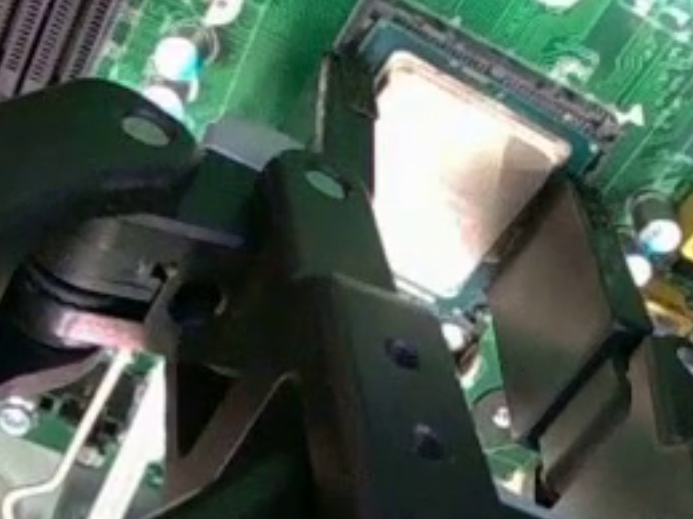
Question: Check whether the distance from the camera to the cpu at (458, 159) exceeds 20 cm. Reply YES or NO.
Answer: NO

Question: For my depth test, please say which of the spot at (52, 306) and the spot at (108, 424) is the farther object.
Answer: the spot at (108, 424)

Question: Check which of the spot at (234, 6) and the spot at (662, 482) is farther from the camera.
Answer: the spot at (234, 6)

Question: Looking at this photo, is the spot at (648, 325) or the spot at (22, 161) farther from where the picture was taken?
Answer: the spot at (648, 325)

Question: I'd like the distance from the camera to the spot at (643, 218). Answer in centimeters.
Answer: 16.0 cm

